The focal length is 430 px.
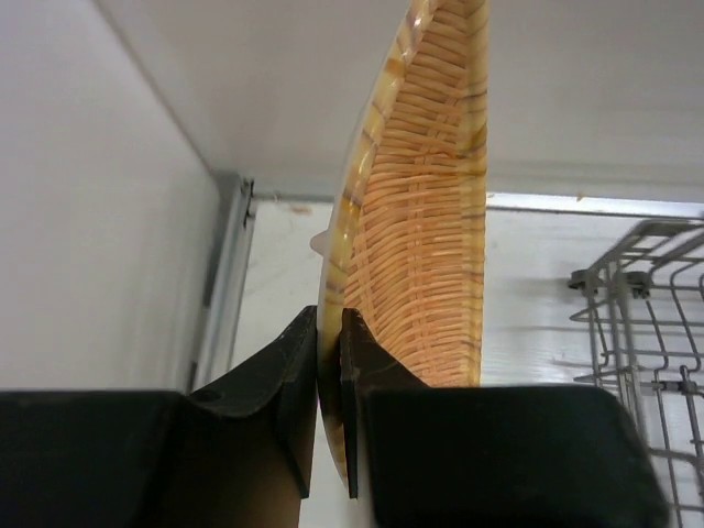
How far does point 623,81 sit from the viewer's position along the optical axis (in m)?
0.359

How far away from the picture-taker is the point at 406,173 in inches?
6.59

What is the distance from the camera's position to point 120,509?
0.094 feet

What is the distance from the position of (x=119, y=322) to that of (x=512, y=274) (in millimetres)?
424

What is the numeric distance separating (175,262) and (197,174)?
11.6 centimetres

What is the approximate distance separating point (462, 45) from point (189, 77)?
0.350 metres

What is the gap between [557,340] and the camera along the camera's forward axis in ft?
1.580

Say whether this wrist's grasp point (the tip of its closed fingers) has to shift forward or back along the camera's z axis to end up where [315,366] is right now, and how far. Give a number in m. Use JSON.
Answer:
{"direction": "back", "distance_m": 0.039}

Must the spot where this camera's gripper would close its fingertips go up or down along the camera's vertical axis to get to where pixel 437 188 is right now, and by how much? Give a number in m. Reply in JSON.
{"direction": "up", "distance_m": 0.050}

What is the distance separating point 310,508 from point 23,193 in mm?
380

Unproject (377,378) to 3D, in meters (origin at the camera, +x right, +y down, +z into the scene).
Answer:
(0.005, 0.021, 0.084)

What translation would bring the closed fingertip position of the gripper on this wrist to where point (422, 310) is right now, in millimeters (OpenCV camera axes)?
(38, 3, 53)

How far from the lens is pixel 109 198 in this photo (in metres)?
0.371

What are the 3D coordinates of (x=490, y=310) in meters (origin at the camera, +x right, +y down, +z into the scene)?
(0.157, 0.047, 0.498)

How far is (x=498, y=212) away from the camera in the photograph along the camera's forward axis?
54.0 centimetres

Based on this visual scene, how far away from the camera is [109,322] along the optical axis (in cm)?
38.2

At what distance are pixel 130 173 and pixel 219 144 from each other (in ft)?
0.423

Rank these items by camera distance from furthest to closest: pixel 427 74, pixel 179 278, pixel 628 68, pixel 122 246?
pixel 179 278 > pixel 122 246 > pixel 628 68 > pixel 427 74

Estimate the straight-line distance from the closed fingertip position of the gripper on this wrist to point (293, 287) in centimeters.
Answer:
38.5

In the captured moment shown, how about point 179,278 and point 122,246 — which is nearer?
point 122,246

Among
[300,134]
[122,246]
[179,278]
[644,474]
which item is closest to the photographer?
[644,474]

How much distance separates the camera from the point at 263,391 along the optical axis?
0.076m

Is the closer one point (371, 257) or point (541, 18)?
point (371, 257)

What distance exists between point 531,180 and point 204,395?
517 millimetres

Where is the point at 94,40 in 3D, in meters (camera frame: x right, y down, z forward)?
(-0.208, -0.183, 0.339)

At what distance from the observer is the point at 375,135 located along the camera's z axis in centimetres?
11.2
